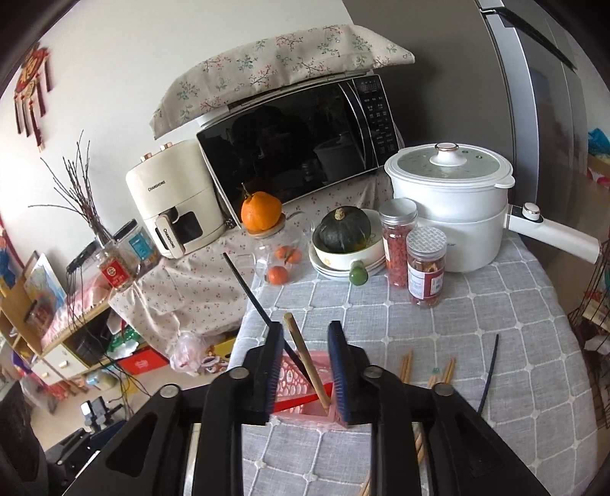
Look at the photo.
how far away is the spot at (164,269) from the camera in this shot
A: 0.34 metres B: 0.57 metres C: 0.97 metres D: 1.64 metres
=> B: 0.57 metres
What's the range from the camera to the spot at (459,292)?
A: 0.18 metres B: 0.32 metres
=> B: 0.32 metres
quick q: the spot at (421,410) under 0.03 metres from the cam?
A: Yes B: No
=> B: No
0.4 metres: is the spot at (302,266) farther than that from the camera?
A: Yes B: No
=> A: Yes
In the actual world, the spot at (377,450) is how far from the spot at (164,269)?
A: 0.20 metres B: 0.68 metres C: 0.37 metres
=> B: 0.68 metres
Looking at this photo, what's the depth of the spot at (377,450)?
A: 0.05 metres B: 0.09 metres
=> A: 0.05 metres
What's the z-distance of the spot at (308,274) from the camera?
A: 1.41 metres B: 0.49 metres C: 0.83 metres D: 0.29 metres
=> B: 0.49 metres
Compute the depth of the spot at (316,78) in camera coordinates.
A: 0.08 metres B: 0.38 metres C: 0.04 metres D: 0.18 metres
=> B: 0.38 metres
